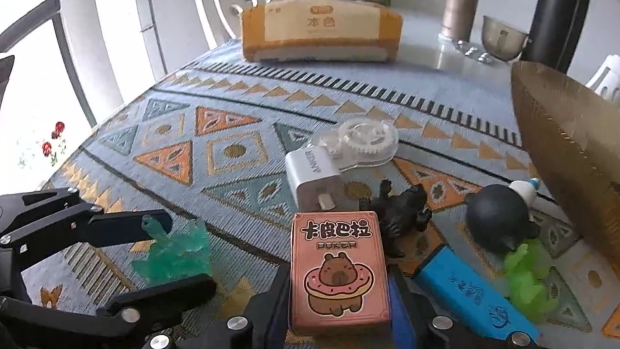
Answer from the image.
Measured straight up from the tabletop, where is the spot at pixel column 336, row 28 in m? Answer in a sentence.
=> It's 0.047 metres up.
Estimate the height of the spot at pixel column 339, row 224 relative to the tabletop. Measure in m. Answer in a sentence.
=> Its height is 0.025 metres.
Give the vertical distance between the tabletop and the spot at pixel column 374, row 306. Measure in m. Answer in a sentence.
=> It's 0.025 metres up.
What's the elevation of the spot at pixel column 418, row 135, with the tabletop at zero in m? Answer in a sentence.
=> It's 0.000 metres up.
